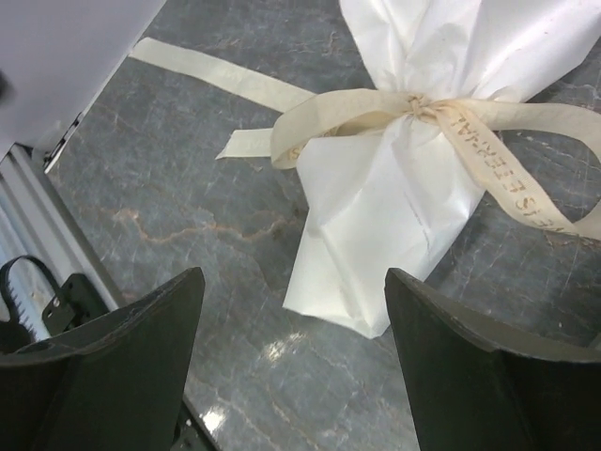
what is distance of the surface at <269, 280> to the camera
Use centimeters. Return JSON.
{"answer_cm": 30.4}
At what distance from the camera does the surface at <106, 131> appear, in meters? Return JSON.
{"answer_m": 0.402}
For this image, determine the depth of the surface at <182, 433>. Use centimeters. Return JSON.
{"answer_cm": 30.8}
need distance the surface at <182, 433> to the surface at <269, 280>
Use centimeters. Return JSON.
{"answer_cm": 15.0}
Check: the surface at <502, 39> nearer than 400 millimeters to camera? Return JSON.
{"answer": true}
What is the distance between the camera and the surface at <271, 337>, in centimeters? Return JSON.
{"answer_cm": 29.6}
